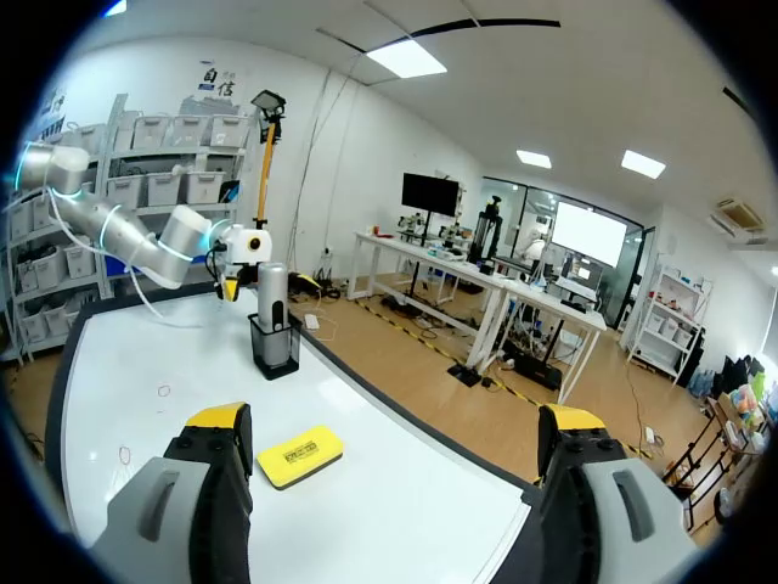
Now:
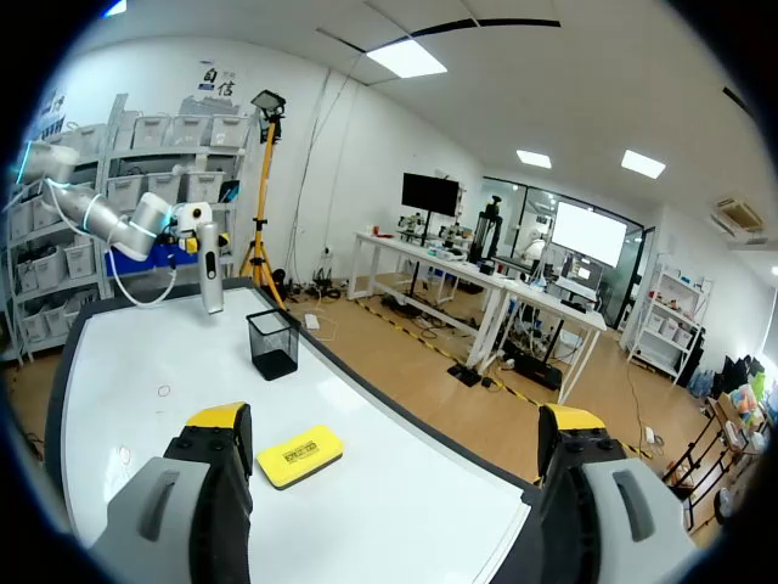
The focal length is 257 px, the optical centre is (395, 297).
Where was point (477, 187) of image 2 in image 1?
[477, 188]
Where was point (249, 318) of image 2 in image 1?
[251, 317]
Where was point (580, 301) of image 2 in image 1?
[580, 301]
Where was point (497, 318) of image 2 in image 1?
[497, 318]
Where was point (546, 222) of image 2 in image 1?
[546, 222]
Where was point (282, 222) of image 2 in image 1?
[282, 222]
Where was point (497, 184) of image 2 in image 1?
[497, 184]
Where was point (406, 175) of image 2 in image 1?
[406, 175]
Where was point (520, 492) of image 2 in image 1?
[520, 492]
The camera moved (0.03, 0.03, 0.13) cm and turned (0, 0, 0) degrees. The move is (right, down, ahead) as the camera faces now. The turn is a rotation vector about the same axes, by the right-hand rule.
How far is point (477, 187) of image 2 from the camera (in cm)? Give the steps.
Match in image 1: (477, 188)
Lens distortion: too large to triangulate
Depth ~ 533.6 cm
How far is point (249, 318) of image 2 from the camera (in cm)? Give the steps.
Match in image 1: (251, 317)
Lens distortion: too large to triangulate
Depth ~ 39.1 cm
